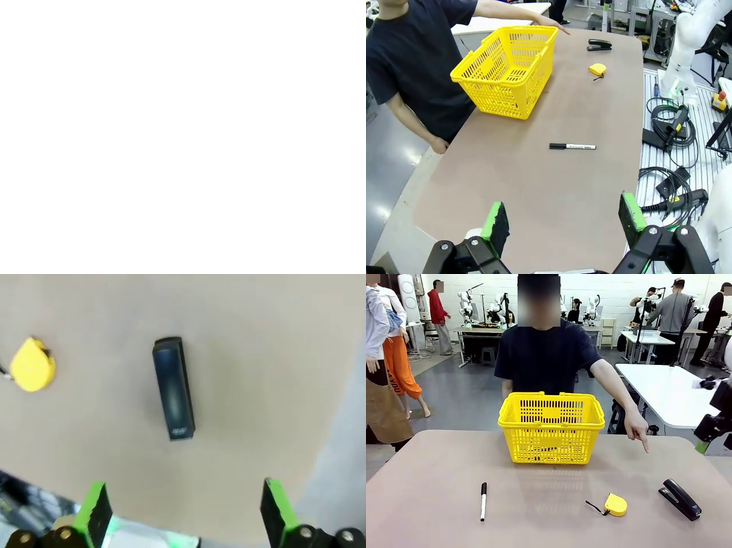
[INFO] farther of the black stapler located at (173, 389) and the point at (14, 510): the point at (14, 510)
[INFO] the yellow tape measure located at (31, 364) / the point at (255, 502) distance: 0.36 m
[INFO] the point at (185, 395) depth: 0.30 m
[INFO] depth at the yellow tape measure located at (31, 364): 0.32 m
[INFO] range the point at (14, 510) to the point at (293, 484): 0.58 m
